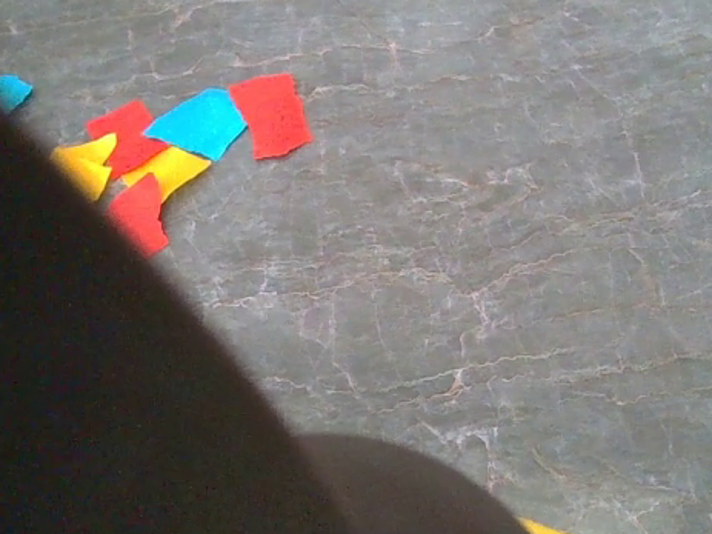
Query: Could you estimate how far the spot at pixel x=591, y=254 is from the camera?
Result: The distance between the lens and the spot at pixel x=591, y=254 is 323 mm.
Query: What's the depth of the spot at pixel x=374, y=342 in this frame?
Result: The z-distance from the camera to the spot at pixel x=374, y=342 is 308 mm.
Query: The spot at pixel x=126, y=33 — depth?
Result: From the viewpoint of this photo, the spot at pixel x=126, y=33 is 456 mm away.
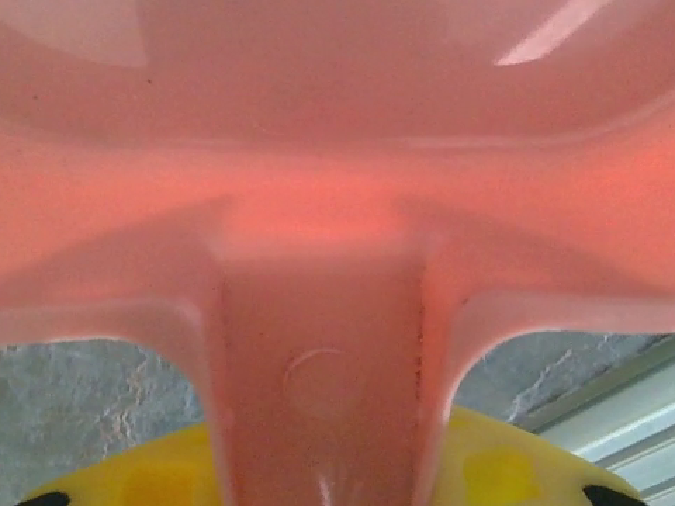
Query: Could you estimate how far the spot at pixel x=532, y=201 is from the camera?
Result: The distance between the lens and the spot at pixel x=532, y=201 is 71 mm.
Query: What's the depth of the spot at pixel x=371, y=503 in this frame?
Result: The z-distance from the camera to the spot at pixel x=371, y=503 is 70 mm.
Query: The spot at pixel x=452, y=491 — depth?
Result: From the viewpoint of this photo, the spot at pixel x=452, y=491 is 68 mm away.
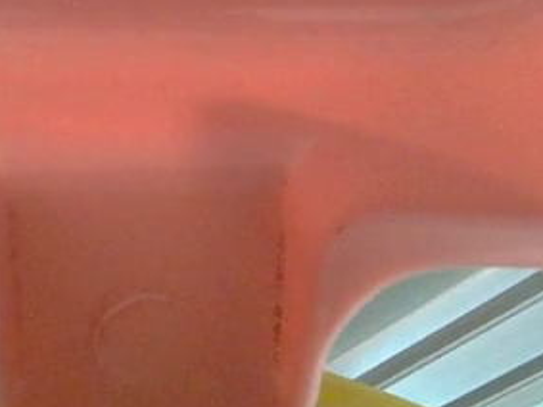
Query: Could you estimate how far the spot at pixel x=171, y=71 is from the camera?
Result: The distance between the lens and the spot at pixel x=171, y=71 is 67 mm.
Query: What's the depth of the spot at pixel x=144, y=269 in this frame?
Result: The z-distance from the camera to the spot at pixel x=144, y=269 is 62 mm.
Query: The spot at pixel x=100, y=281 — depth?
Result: From the viewpoint of this photo, the spot at pixel x=100, y=281 is 61 mm away.
